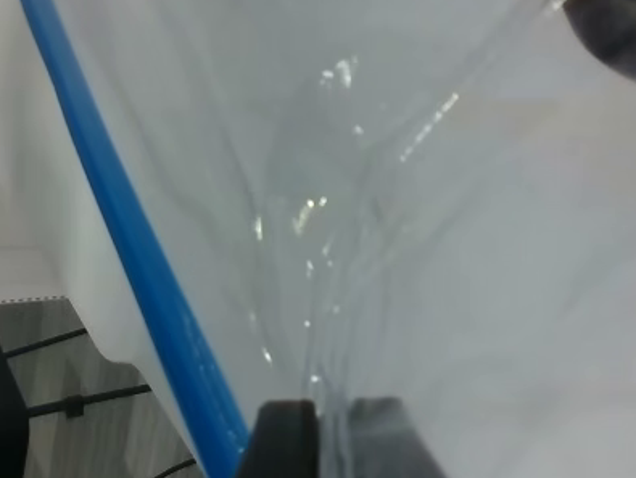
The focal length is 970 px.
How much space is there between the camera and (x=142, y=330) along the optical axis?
0.518 m

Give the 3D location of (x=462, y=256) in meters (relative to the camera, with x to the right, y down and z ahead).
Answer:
(0.046, 0.006, 0.308)

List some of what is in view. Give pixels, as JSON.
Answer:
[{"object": "strip", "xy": [107, 184]}]

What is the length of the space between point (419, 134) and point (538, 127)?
47 mm

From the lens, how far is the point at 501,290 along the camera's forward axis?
0.296 metres

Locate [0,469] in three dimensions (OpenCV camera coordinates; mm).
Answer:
(-195, 141, 599)

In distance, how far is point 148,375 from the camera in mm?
515

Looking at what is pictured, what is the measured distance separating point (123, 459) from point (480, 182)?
270.0cm

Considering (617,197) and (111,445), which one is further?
(111,445)

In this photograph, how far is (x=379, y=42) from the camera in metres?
0.346

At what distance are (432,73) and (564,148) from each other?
0.199 ft

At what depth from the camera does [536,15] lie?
0.951ft

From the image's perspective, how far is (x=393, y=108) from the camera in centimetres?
33.7

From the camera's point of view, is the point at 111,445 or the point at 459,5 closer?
the point at 459,5

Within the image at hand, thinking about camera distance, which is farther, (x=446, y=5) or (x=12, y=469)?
(x=12, y=469)

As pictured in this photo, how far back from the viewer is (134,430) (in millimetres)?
2758

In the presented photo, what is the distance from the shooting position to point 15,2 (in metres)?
0.721

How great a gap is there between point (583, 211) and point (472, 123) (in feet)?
0.165
